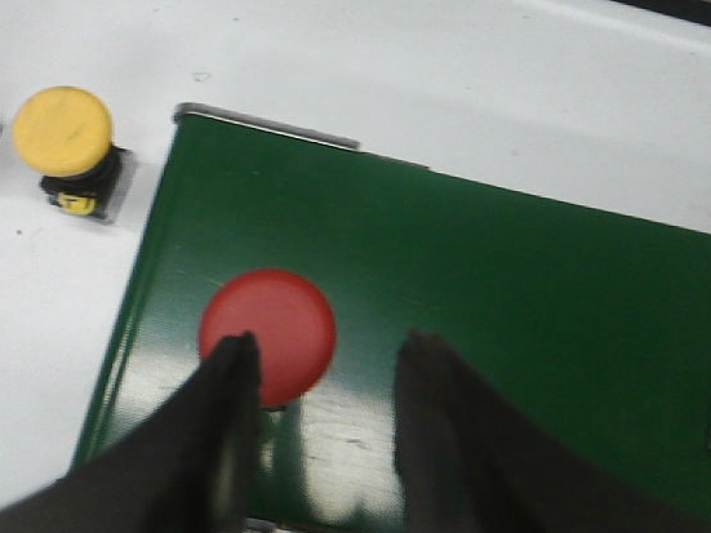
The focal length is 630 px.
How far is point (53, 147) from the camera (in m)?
0.249
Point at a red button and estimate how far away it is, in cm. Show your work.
Pixel: (272, 303)
Edges: (220, 290), (323, 372)
Apparent span = √((323 − 220)² + (372 − 290)²) = 132 px
Real span ≈ 3.8 cm
Distance from the camera = focal length × real span ÷ apparent span = 630 × 3.8 ÷ 132 = 18.1 cm
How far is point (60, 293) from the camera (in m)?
0.306
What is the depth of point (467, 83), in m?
0.364
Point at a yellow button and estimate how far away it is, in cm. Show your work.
Pixel: (63, 123)
Edges: (62, 87), (62, 176)
Apparent span = 176 − 87 = 89 px
Real span ≈ 3.6 cm
Distance from the camera = focal length × real span ÷ apparent span = 630 × 3.6 ÷ 89 = 25.5 cm
